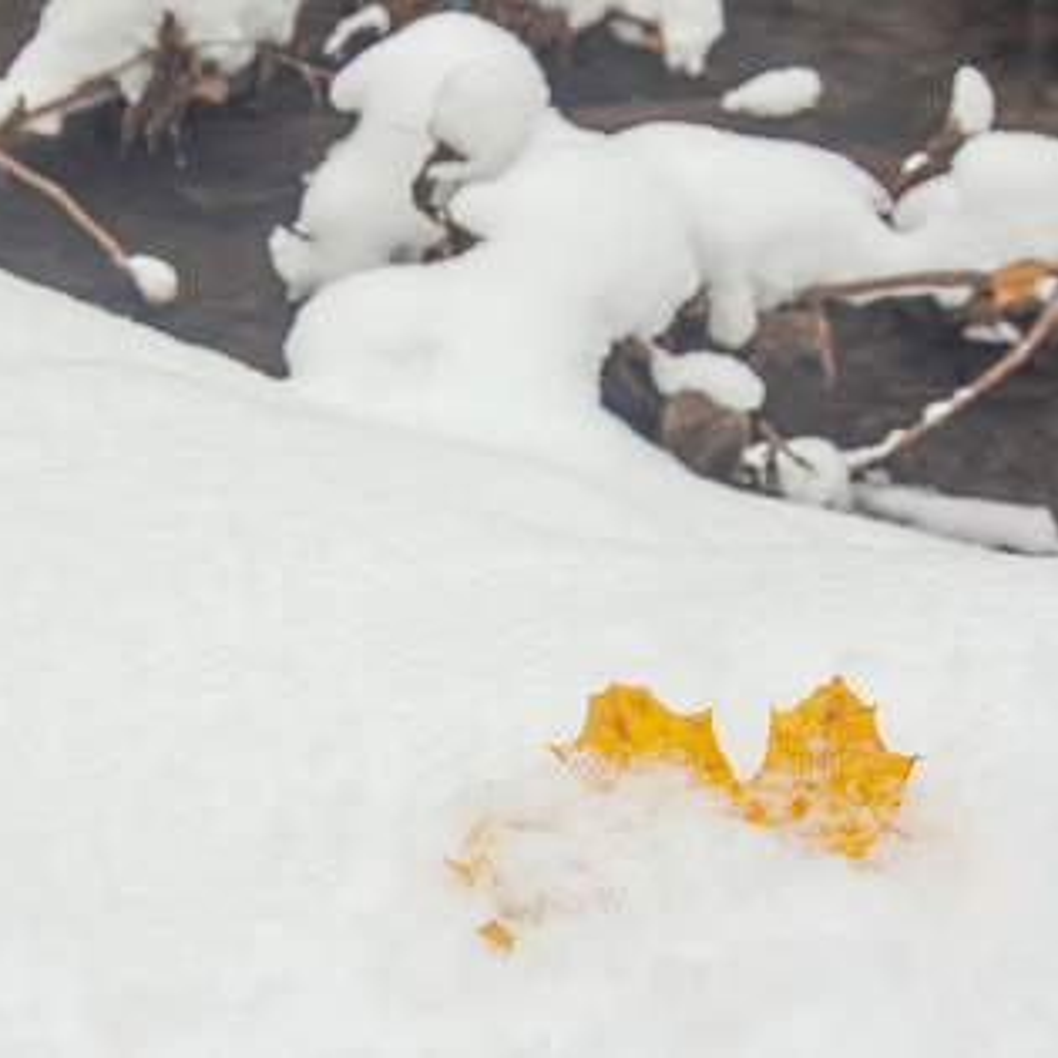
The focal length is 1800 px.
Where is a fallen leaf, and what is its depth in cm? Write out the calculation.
Position in the image: (784, 790)
Opposite edges: (448, 861), (915, 757)
Size in the image = √((915 - 448)² + (861 - 757)²) = 478 px
True size ≈ 13.1 cm
Distance = focal length × true size / size in the image = 1800 × 13.1 / 478 = 49.3 cm
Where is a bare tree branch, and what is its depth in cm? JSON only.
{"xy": [31, 183], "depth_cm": 105.3}
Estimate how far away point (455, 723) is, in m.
0.52
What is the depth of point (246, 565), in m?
0.59
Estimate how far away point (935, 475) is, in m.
0.94
